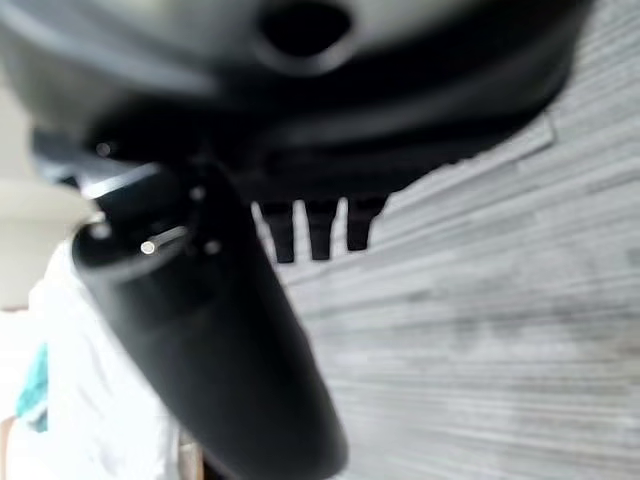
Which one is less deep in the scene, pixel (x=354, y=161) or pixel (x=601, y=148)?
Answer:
Pixel (x=354, y=161)
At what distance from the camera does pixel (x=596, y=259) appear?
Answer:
432 mm
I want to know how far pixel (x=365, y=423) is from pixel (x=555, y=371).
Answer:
433 mm
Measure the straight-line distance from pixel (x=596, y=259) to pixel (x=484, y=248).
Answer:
152 mm
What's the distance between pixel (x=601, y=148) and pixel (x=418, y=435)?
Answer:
601 mm
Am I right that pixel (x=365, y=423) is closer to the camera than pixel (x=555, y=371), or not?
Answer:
No
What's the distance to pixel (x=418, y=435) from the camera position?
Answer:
625 mm
